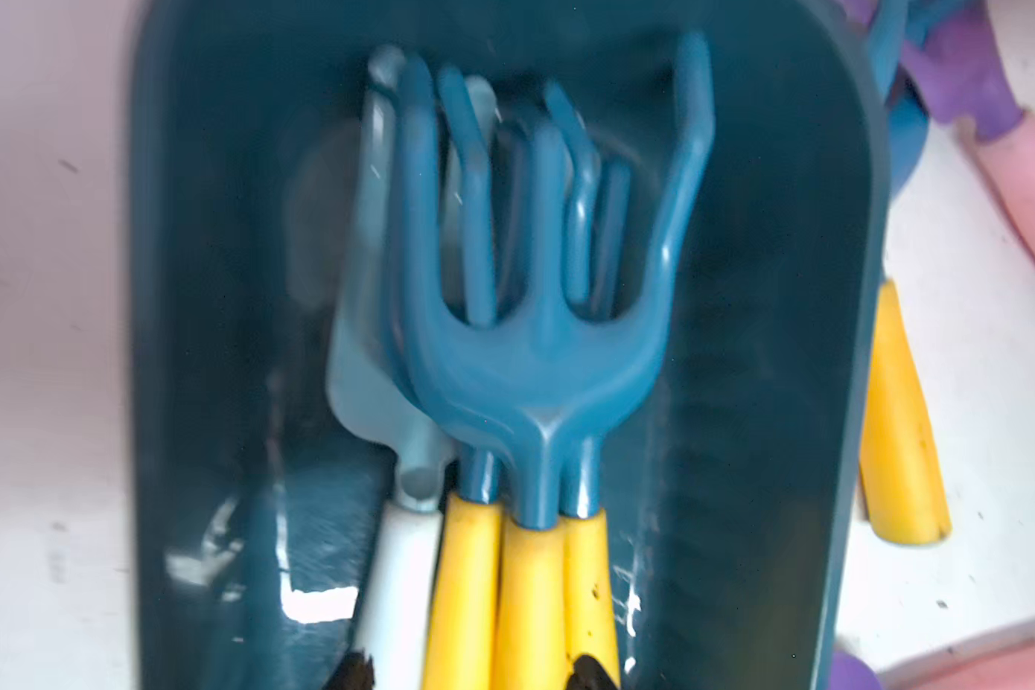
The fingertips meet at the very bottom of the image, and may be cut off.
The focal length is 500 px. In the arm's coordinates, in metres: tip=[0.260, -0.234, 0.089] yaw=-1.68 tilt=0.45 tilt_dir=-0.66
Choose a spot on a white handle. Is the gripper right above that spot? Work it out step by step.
White handle: at (394, 581)
Spot straight below the gripper: (418, 561)
Offset right in the image ≈ -0.007 m
Offset up in the image ≈ -0.006 m
Image right, in the arm's axes = (cos(yaw), sin(yaw)) = (cos(-1.68), sin(-1.68)) = (-0.109, -0.994)
Image up, in the arm's axes = (-sin(yaw), cos(yaw)) = (0.994, -0.109)
Move = offset right × image right + offset up × image up = -0.007 × (-0.109, -0.994) + (-0.006) × (0.994, -0.109) = (-0.005, 0.008) m
Goal = tip + move = (0.260, -0.234) + (-0.005, 0.008) = (0.255, -0.226) m
Distance to move = √((-0.005)² + 0.008²) = 0.009 m
Lined up (within 0.02 m)? 0.009 < 0.02, so yes
